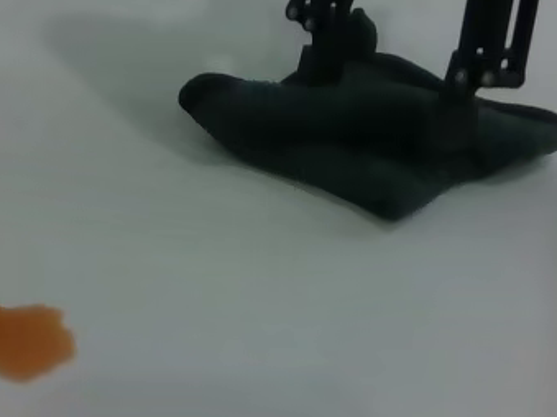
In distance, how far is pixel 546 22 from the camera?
0.527m

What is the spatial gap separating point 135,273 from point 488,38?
14.8cm

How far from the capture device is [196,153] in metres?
0.399

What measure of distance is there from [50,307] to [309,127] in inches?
5.02

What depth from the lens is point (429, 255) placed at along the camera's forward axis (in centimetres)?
37.5

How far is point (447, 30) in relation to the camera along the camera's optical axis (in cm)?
50.5

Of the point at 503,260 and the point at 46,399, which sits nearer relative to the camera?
the point at 46,399

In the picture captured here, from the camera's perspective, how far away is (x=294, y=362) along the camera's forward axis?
325 millimetres

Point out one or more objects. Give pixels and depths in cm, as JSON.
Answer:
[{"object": "rag", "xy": [375, 138], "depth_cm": 39.8}]

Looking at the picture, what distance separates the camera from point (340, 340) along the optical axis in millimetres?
336

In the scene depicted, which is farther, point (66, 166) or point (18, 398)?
point (66, 166)

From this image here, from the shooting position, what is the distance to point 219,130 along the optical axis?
39.5cm

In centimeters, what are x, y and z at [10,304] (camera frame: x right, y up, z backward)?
(-8.8, -3.2, -32.3)

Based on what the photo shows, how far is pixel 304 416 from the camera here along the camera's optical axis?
309 millimetres

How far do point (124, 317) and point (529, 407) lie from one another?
0.437 feet

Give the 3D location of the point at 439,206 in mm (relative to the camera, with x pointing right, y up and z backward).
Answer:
(62, 1, -398)

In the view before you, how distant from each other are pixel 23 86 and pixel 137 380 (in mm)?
163

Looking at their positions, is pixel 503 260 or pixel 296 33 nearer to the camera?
pixel 503 260
